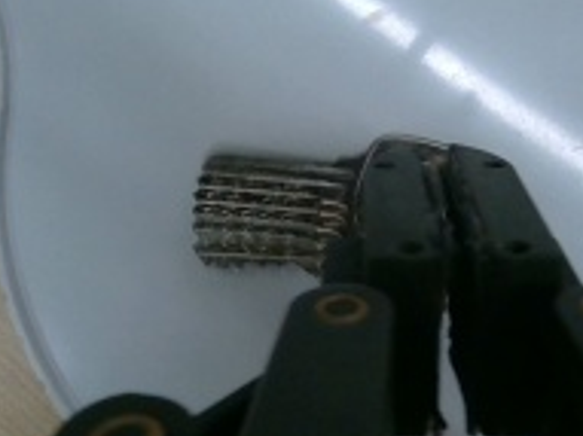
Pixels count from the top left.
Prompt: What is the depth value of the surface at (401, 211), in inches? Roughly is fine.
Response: 4

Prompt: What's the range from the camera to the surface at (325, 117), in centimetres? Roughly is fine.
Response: 14

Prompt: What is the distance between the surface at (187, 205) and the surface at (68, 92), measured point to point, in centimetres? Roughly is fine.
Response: 3

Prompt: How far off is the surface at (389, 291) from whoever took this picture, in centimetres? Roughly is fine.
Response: 8

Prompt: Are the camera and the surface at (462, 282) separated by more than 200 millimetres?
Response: No.

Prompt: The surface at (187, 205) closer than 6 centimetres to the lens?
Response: No.

